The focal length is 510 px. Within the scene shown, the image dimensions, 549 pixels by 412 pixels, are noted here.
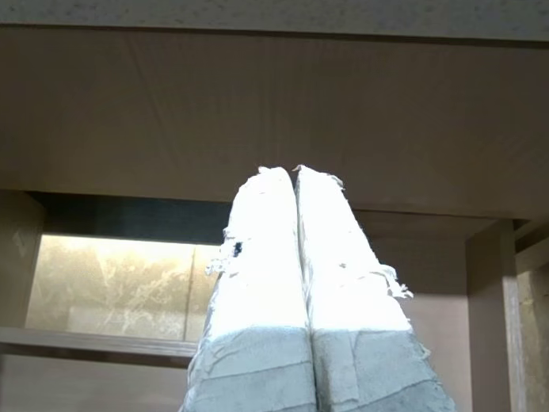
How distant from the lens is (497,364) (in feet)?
2.024

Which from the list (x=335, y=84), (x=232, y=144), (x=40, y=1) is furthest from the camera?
(x=232, y=144)

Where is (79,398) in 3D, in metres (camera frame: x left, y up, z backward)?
(0.262, -0.260, -0.667)

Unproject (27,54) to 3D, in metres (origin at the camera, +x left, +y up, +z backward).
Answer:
(0.144, 0.088, -0.292)

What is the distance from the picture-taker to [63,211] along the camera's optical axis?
779 mm

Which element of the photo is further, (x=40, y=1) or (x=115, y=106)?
(x=115, y=106)

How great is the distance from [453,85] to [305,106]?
0.303 feet

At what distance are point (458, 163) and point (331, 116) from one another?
131mm

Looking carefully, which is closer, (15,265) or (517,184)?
(517,184)

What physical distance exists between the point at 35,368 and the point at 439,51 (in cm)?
65.3

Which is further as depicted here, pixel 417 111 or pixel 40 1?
pixel 417 111

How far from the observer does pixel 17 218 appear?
681mm

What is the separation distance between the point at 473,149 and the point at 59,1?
0.991ft

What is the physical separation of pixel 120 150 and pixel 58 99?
91mm

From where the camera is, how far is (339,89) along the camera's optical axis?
1.054 ft

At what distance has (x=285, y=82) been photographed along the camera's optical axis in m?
0.315

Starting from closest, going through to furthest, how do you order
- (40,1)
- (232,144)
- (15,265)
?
(40,1) → (232,144) → (15,265)

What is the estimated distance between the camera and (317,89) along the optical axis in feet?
1.057

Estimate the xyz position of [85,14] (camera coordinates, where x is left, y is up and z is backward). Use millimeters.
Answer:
(89, 90, -239)

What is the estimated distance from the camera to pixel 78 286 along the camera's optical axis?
75.7 centimetres

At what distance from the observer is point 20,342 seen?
0.582 meters

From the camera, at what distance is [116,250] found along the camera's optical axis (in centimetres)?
76.9

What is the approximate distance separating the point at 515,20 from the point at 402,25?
0.049 m
